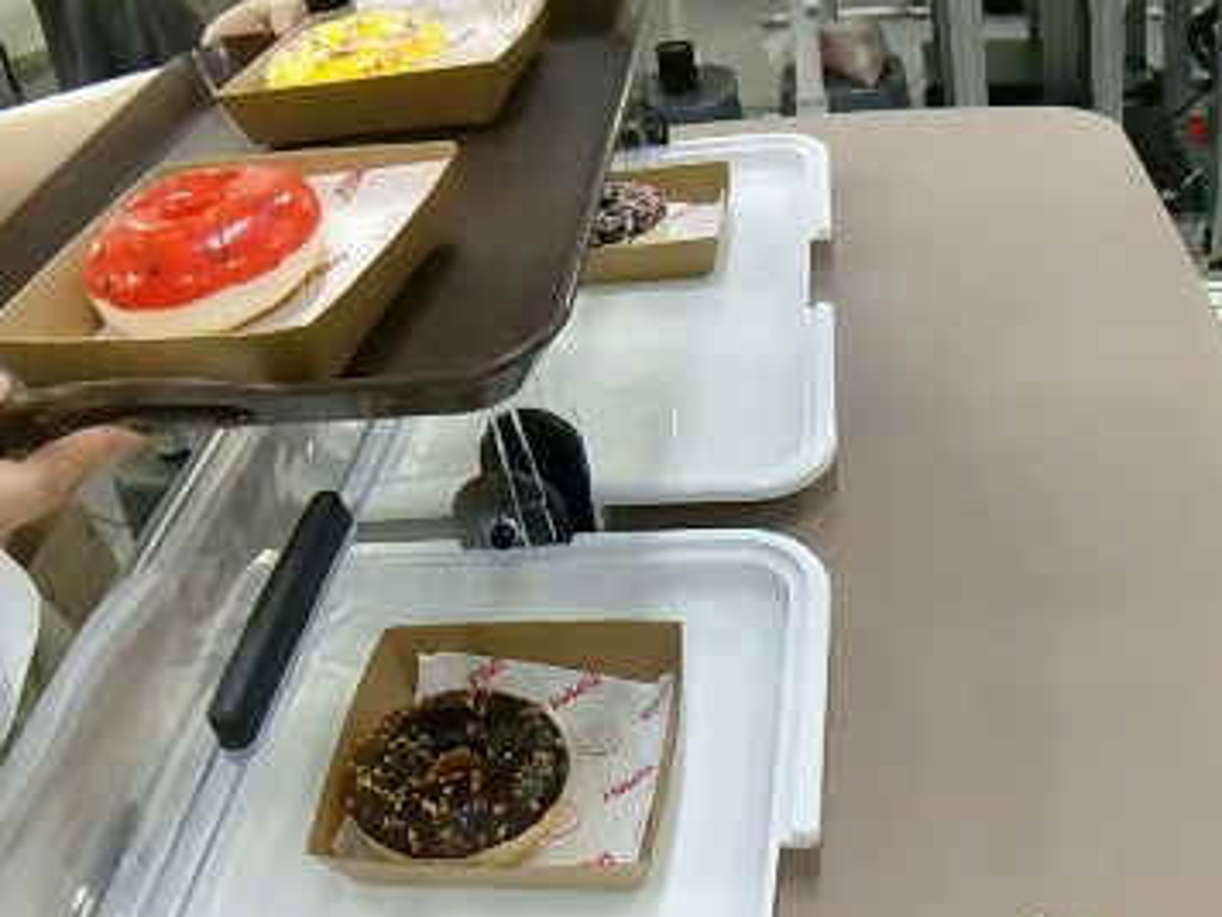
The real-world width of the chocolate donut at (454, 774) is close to 0.09 m.
